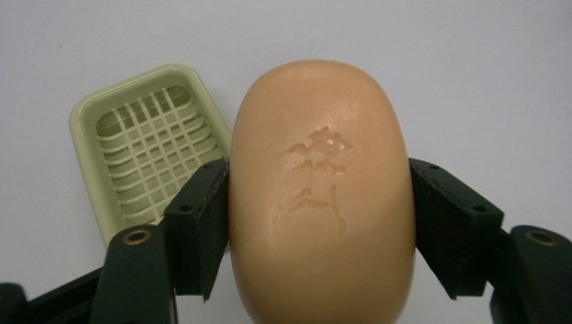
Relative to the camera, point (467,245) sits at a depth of 67 mm.
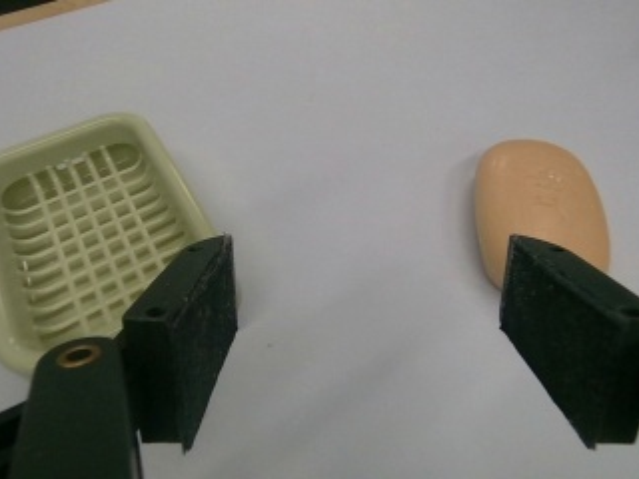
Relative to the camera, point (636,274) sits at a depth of 198 mm.
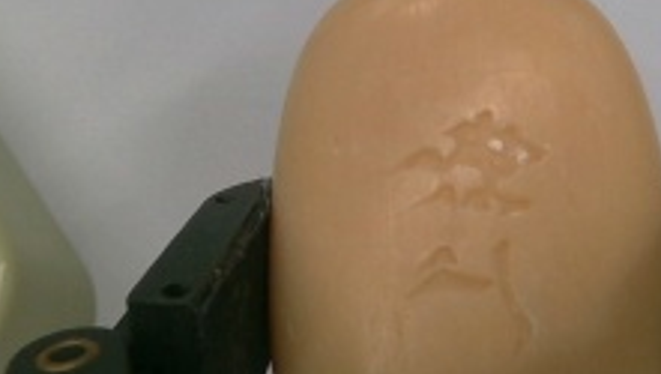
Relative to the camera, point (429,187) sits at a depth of 75 mm.
